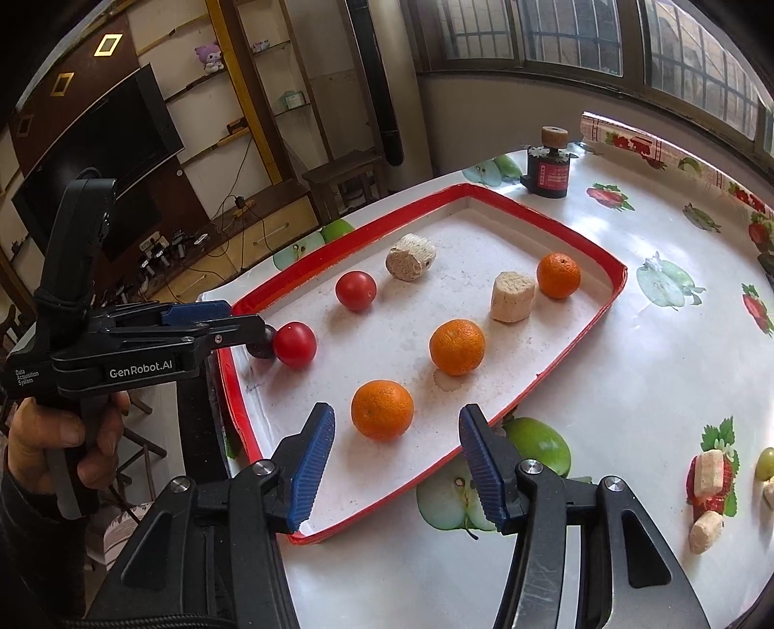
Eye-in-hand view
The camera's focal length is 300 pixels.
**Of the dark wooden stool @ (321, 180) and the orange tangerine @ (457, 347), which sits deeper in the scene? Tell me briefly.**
The dark wooden stool, it's more distant.

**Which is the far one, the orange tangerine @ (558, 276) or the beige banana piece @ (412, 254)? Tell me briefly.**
Looks like the beige banana piece.

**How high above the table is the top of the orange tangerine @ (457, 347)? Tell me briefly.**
Its top is 3.2 cm up.

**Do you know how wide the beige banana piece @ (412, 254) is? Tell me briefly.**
Just about 4.2 cm.

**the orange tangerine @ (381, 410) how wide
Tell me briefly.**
About 3.5 cm, judging by the image.

